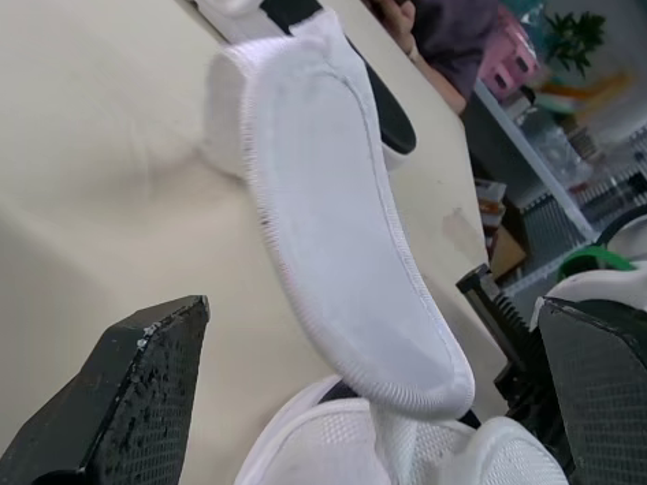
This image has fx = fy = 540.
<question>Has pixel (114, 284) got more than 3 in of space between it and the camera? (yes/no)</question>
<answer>Yes.</answer>
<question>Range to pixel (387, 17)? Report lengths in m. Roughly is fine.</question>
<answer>~0.82 m.</answer>
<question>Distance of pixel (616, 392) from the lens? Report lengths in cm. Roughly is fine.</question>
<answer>~8 cm.</answer>
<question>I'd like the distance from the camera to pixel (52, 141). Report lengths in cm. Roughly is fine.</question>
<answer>~15 cm.</answer>
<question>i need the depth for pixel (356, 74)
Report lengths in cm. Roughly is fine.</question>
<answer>~14 cm.</answer>
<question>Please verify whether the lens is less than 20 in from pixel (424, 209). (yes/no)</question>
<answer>Yes.</answer>
